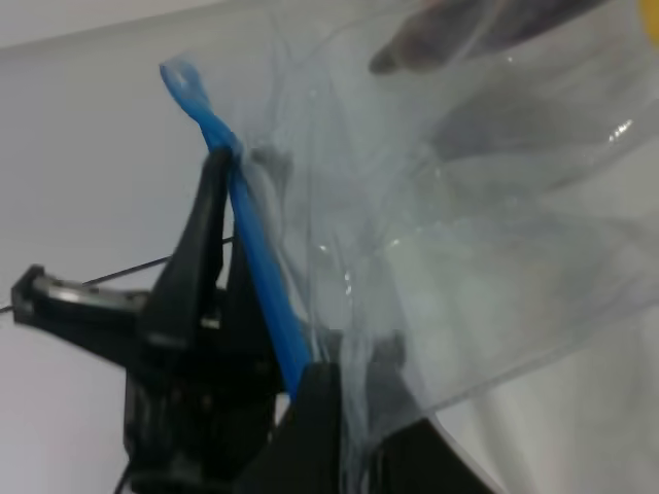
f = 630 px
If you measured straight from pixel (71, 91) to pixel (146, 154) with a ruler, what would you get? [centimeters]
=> 8.0cm
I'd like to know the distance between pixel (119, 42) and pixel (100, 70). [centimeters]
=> 2.9cm
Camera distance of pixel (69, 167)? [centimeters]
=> 51.5cm
